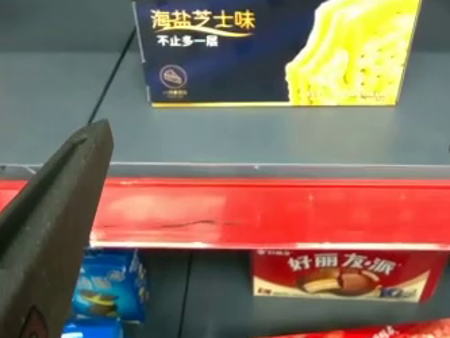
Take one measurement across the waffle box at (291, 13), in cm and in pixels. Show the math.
Real size ≈ 20.4 cm
Edges: (134, 13), (418, 13)
Size in pixels = 418 - 134 = 284 px
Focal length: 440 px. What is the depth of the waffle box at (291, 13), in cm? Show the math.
Depth = focal length × real size / size in pixels = 440 × 20.4 / 284 = 31.6 cm
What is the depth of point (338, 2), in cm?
31.4
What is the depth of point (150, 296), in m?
0.762
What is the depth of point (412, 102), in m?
0.360
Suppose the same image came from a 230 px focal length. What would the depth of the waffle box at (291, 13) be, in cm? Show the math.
Depth = focal length × real size / size in pixels = 230 × 20.4 / 284 = 16.5 cm
